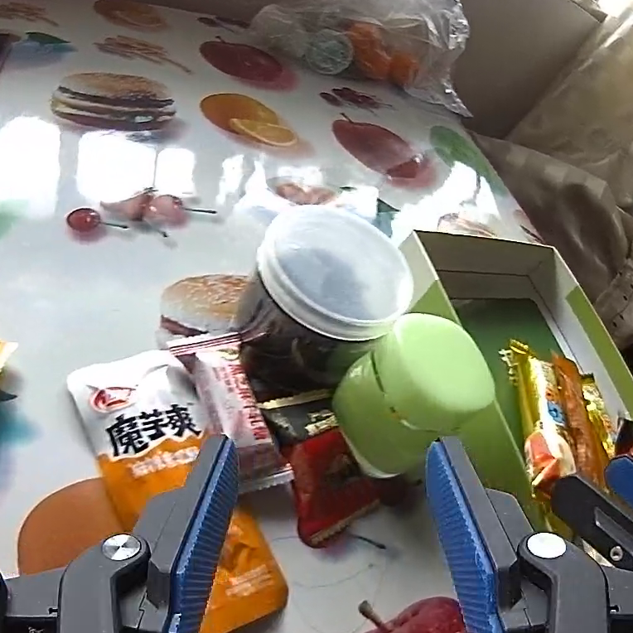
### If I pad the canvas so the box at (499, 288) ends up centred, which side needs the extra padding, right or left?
Right.

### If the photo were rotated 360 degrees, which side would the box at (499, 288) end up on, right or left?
Right.

